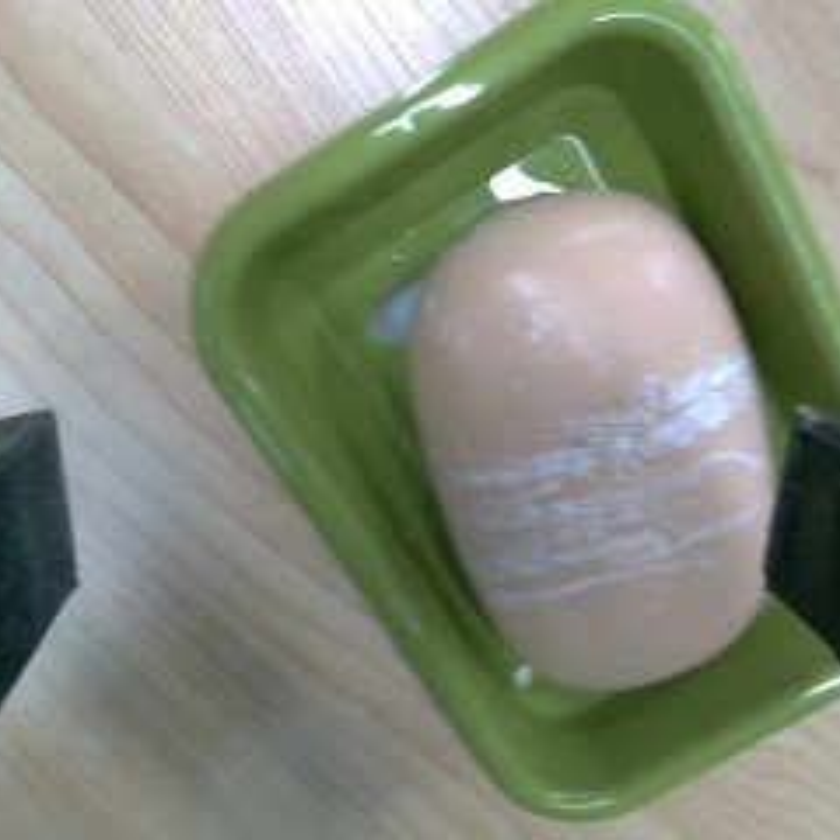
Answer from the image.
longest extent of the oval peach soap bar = 3.3 inches.
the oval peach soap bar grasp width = 2.1 inches.
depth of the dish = 5.0 inches.
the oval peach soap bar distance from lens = 4.6 inches.
